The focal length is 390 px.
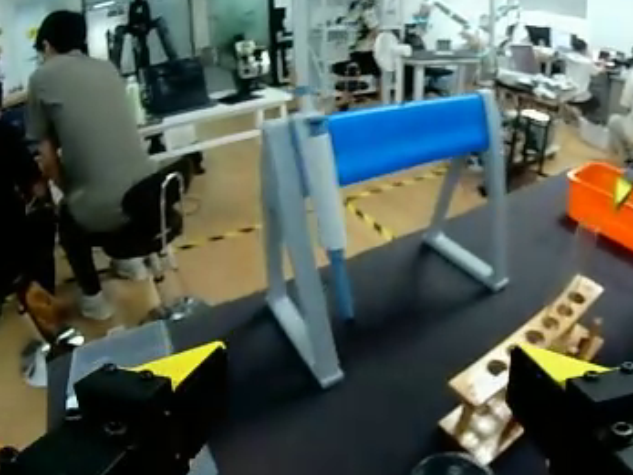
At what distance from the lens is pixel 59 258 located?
79.68 inches

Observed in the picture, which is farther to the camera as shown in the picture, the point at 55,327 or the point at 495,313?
the point at 55,327

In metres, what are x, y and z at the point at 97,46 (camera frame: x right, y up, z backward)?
(-3.138, 2.518, -4.280)

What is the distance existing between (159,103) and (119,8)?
3.956 m

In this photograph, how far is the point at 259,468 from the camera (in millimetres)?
330

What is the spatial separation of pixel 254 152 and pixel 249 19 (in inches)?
121.77

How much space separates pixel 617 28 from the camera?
3.489 m

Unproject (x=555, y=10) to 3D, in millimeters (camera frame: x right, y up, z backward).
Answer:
(3504, 3396, -4249)

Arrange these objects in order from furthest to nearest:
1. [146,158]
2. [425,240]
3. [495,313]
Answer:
[146,158] > [425,240] > [495,313]

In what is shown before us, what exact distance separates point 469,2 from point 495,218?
19.621 feet

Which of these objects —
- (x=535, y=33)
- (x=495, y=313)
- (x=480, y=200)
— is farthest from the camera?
(x=535, y=33)

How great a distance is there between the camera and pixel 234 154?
3271 millimetres

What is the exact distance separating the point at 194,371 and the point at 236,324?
1.388 ft

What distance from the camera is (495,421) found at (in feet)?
1.084

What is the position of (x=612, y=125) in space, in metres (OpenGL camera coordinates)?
(2.425, 0.901, -2.424)

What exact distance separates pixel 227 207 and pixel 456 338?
2153 millimetres

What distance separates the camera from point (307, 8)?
4157mm

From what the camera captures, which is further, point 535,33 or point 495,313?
point 535,33

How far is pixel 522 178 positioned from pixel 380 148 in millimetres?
2541

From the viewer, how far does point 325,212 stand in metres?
0.336

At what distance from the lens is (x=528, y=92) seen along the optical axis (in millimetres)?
1771

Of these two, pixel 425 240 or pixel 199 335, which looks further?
pixel 425 240

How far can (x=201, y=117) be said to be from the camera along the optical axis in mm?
1616
